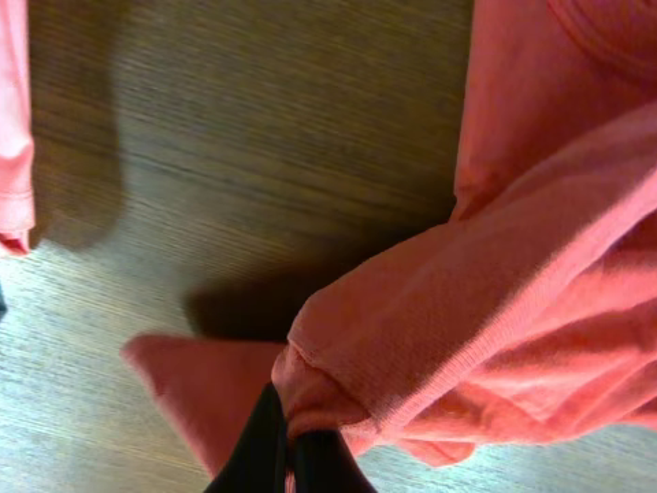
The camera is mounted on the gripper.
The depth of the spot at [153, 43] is one hundred sixty-three millimetres.
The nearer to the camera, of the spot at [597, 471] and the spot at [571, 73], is the spot at [571, 73].
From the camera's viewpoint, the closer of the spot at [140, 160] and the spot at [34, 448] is the spot at [140, 160].
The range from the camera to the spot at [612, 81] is one hundred sixty-six millimetres.
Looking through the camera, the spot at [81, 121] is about one hundred seventy-five millimetres away.
